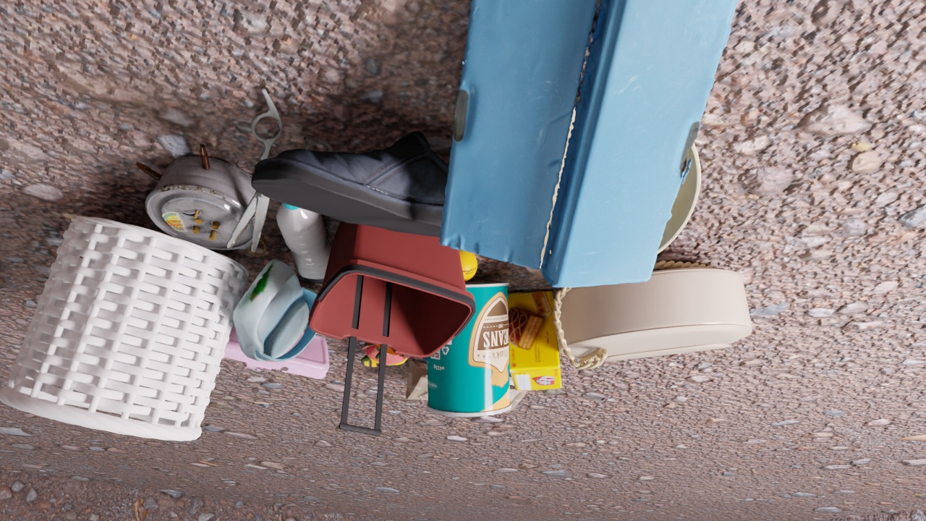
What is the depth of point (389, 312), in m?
0.590
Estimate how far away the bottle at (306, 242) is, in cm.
69.4
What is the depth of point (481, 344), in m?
0.723
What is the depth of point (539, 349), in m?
0.812
